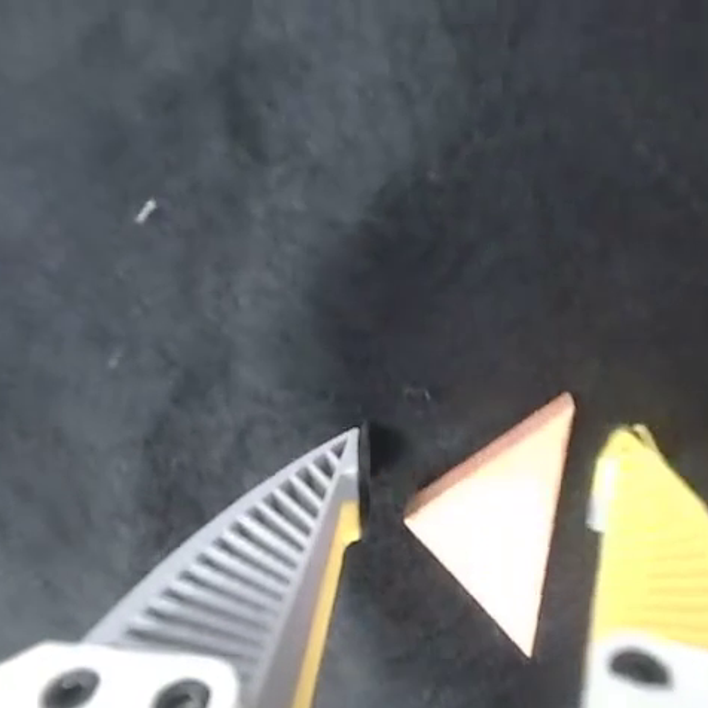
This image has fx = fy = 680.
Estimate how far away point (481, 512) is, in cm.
11.5
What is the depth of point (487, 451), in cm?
11.4
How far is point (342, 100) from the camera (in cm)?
9.6
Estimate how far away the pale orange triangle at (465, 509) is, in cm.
11.5
